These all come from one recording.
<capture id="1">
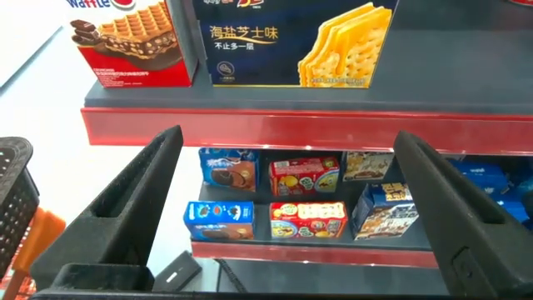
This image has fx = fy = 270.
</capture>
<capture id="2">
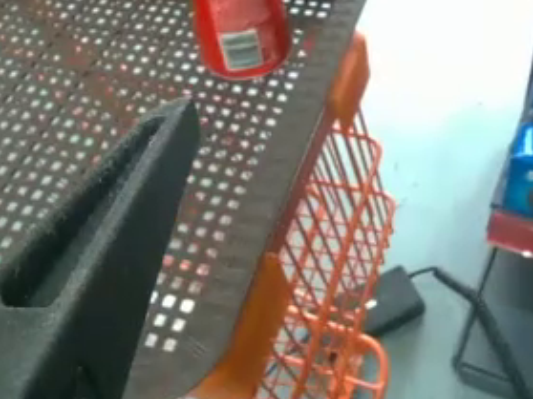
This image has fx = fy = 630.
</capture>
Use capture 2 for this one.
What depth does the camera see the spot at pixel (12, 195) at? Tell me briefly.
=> 0.424m.
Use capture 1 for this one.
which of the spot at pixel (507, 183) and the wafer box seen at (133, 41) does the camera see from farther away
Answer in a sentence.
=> The more distant is the spot at pixel (507, 183).
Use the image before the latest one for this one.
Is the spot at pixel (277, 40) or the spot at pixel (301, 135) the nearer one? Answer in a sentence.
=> It's the spot at pixel (277, 40).
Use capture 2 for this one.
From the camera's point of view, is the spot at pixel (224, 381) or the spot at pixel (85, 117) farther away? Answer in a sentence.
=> The spot at pixel (85, 117) is deeper.
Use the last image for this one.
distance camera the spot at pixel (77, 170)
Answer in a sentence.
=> The depth is 0.427m.
